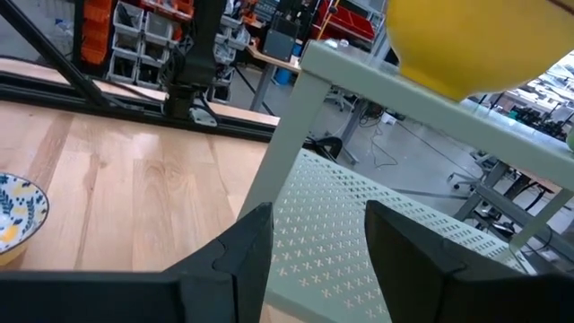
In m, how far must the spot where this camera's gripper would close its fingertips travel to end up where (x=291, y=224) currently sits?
0.125

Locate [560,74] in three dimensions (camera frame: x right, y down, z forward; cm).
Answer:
(342.3, -112.1, 359.0)

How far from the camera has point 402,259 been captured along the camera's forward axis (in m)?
0.076

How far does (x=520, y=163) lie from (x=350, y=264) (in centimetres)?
13.2

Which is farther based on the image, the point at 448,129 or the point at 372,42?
the point at 372,42

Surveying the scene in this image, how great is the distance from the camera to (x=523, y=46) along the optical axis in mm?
157

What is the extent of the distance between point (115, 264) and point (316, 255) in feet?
0.752

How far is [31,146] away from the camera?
15.80 inches

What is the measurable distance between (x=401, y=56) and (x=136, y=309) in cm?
20.3

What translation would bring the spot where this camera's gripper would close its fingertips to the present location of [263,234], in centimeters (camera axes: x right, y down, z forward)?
(-1.8, 0.2, -2.7)

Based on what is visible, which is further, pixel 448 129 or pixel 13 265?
pixel 13 265

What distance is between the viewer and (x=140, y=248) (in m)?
0.335

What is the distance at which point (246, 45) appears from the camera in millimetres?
2053

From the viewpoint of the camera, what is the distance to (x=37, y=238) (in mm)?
297

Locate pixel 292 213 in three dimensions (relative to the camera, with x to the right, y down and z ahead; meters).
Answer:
(0.004, 0.042, 0.243)

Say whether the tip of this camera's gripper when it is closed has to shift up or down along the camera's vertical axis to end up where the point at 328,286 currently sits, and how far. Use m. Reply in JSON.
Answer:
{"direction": "down", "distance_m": 0.063}

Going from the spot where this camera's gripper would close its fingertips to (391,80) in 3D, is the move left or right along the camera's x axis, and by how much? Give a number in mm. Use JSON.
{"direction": "right", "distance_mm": 34}

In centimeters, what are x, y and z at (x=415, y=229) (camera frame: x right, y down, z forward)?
(3.5, 1.8, 8.0)

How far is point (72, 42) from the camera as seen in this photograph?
209.9 centimetres

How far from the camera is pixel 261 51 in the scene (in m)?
2.231

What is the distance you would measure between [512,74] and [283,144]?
5.70 inches

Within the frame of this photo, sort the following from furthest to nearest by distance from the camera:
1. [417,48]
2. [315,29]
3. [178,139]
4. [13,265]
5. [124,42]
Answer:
[315,29] → [124,42] → [178,139] → [13,265] → [417,48]

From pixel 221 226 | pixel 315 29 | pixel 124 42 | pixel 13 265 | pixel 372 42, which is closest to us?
pixel 13 265

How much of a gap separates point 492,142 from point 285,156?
95 mm

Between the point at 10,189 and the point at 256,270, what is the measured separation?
0.346 meters

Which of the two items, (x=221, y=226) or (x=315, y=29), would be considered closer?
(x=221, y=226)

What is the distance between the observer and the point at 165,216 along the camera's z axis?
0.390m
